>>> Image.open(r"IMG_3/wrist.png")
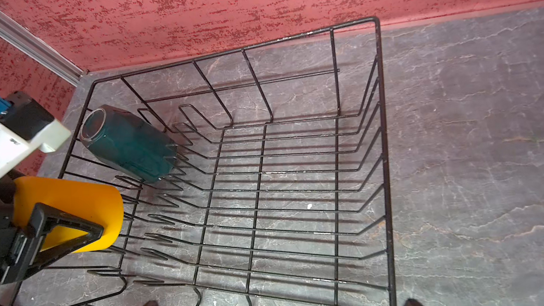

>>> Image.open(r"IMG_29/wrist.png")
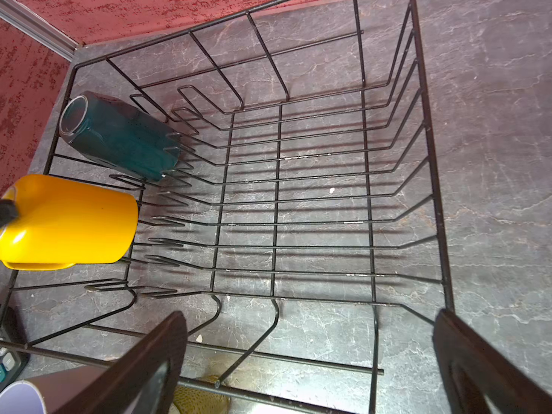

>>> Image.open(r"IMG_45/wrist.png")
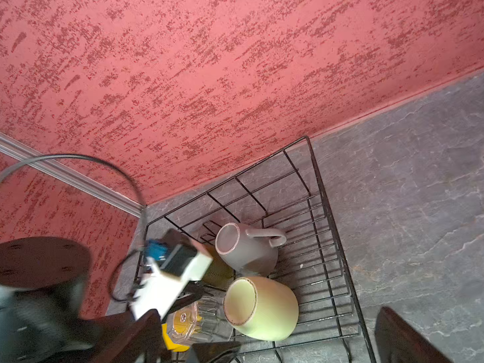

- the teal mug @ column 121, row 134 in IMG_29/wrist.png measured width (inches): 3.0
